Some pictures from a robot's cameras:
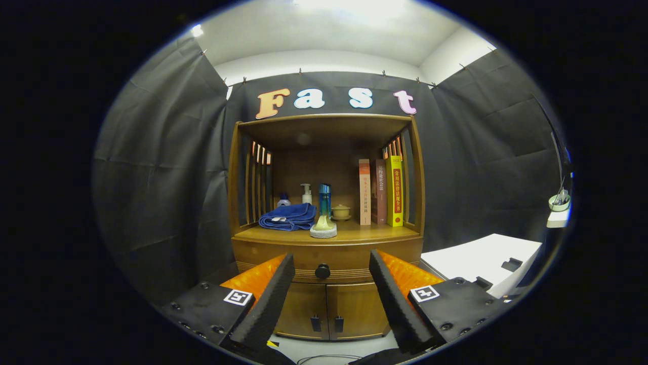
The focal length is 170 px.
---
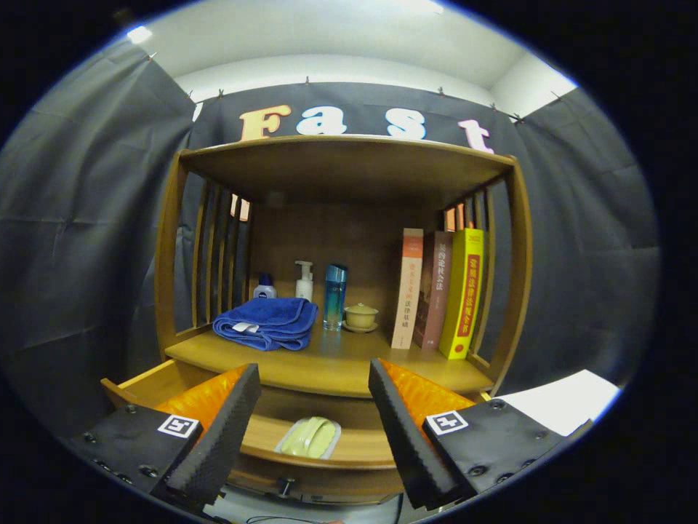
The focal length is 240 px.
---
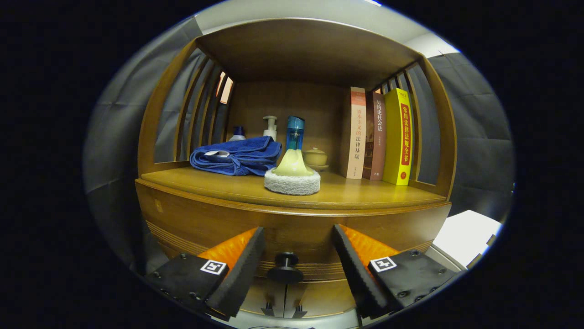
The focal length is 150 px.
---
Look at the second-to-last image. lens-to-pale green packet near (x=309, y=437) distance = 0.236 m
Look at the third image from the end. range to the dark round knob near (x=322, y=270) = 0.369 m
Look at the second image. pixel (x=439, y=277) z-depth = 0.474 m
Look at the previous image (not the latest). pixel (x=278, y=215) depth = 0.672 m
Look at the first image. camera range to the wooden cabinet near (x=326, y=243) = 0.424 m
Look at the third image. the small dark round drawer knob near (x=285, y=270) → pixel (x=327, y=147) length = 0.478 m
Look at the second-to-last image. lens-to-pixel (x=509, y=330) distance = 0.283 m
